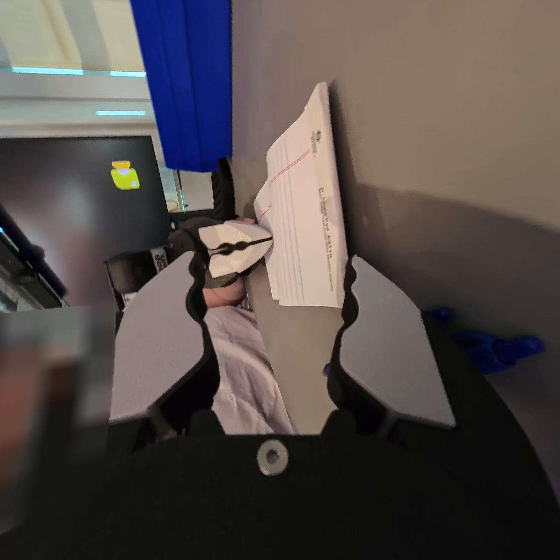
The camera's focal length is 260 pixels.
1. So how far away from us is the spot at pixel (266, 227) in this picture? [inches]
11.7 in
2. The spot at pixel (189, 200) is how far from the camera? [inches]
127.2 in
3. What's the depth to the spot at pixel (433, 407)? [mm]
63 mm
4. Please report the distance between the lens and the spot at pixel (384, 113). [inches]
4.7 in
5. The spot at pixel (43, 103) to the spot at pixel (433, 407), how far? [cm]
315.5 cm
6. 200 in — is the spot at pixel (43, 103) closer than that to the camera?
yes
